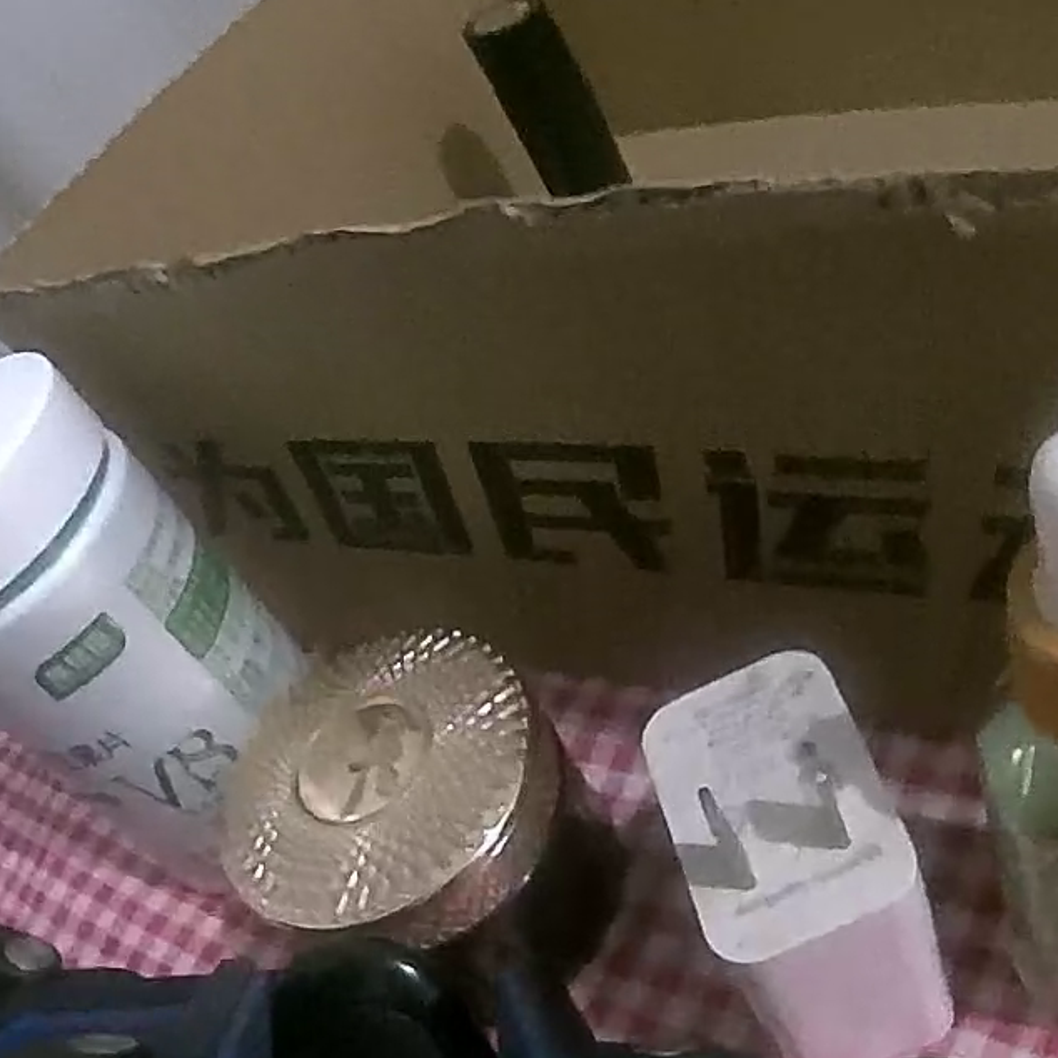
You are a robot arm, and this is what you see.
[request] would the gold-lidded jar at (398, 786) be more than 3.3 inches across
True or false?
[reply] False
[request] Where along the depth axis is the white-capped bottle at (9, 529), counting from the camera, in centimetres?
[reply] 18.2 centimetres
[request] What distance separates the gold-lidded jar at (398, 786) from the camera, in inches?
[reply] 7.3 inches
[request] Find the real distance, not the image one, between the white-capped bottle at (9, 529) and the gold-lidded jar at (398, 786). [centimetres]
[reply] 7.0 centimetres
